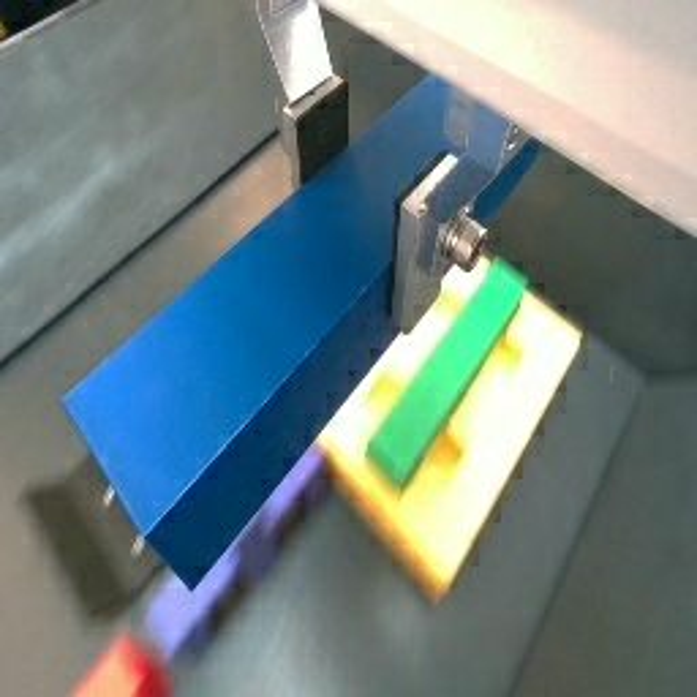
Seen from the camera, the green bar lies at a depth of 360 millimeters.
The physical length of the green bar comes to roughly 204 millimeters.
